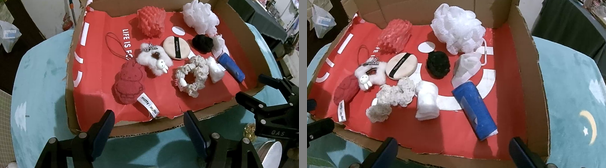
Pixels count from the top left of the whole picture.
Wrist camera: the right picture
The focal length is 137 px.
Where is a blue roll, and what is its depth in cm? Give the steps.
Location: (476, 110)
Opposite edges: (466, 116), (485, 105)
Apparent size = √((485 − 466)² + (116 − 105)²) = 22 px
Physical size ≈ 2.8 cm
Distance = focal length × physical size / apparent size = 137 × 2.8 / 22 = 17.4 cm
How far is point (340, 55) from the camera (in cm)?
21.1
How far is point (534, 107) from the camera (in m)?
0.117
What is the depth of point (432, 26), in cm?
18.8
